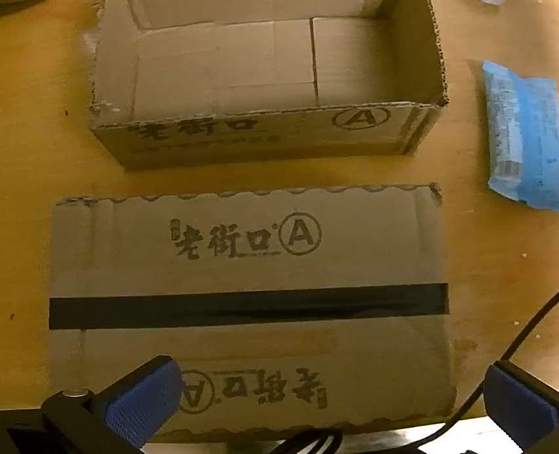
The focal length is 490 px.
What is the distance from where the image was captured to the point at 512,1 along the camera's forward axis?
0.392 metres

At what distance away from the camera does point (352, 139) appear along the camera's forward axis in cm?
31.8

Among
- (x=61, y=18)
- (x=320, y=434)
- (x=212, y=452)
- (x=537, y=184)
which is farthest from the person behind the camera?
(x=61, y=18)

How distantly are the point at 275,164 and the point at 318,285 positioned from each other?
0.421 ft

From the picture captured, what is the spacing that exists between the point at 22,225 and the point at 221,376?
210 mm

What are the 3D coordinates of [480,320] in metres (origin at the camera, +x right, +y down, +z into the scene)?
(0.142, 0.066, 0.322)

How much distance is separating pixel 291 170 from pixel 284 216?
0.100m

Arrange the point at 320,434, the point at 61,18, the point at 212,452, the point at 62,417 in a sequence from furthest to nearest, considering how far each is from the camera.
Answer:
the point at 61,18 → the point at 212,452 → the point at 320,434 → the point at 62,417

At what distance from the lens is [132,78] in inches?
13.92

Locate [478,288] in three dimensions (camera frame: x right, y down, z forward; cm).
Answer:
(14.2, 4.4, 32.8)

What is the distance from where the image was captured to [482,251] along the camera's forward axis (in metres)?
0.334

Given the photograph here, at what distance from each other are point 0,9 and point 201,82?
241 millimetres

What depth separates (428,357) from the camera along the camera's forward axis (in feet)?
0.777

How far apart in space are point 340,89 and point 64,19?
256 mm

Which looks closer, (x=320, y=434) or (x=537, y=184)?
(x=320, y=434)

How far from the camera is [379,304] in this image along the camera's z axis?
0.243 metres

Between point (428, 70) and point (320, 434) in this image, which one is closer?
point (320, 434)

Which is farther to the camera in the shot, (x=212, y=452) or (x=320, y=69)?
(x=320, y=69)

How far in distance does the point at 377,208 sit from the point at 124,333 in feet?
0.484

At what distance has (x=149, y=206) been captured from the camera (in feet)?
0.836

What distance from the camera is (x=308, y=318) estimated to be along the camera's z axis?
24.2 cm

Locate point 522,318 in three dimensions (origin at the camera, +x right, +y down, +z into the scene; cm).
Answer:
(17.8, 6.6, 32.2)

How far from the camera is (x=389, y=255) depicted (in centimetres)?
24.9
